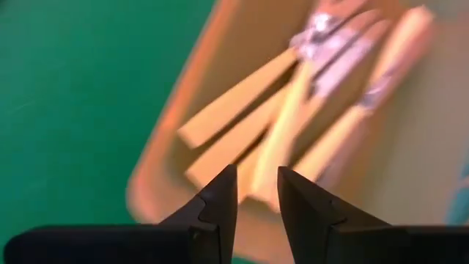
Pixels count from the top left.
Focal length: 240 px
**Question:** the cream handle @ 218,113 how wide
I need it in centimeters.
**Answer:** 1.8 centimeters

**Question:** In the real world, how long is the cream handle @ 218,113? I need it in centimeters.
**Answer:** 11.4 centimeters

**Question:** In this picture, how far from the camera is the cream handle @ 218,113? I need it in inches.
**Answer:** 7.0 inches

